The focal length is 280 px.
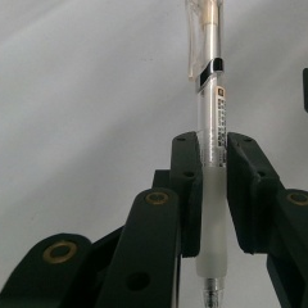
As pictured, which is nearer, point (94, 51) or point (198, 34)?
point (198, 34)

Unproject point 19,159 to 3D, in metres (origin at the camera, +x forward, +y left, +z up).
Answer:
(0.157, 0.070, -0.003)

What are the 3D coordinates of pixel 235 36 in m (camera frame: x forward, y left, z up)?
(0.192, -0.058, 0.084)

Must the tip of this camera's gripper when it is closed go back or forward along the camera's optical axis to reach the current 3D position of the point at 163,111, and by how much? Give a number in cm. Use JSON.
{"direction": "forward", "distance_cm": 6.4}

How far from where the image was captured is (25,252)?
15.0cm

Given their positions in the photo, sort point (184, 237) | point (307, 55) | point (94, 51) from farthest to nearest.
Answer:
point (307, 55) > point (94, 51) > point (184, 237)

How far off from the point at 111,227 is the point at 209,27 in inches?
4.49

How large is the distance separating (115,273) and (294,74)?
20.0 centimetres

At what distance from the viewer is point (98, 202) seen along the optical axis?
15.9cm

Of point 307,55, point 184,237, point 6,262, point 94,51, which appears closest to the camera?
point 184,237

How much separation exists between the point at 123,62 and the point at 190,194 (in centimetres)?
12.0

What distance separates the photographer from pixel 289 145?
7.33 inches

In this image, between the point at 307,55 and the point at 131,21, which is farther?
the point at 307,55

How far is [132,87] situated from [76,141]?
4.6cm

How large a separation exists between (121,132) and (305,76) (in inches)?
4.05

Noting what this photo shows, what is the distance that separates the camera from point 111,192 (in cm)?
16.1

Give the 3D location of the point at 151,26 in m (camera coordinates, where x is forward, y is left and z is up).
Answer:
(0.181, 0.001, 0.083)

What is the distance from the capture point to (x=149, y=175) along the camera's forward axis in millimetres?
166

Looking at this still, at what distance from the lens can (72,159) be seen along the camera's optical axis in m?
0.161

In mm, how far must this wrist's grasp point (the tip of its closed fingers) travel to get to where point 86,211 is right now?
82

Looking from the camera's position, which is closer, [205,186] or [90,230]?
[205,186]

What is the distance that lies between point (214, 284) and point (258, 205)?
0.116 ft

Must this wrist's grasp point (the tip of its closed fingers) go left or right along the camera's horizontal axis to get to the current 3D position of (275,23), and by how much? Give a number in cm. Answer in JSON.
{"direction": "right", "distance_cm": 6.6}

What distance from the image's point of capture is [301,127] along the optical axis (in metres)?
0.191

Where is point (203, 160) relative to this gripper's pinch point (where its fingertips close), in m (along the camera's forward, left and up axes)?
(-0.014, 0.008, 0.004)

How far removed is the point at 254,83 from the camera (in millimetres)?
189

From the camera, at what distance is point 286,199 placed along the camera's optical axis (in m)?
0.070
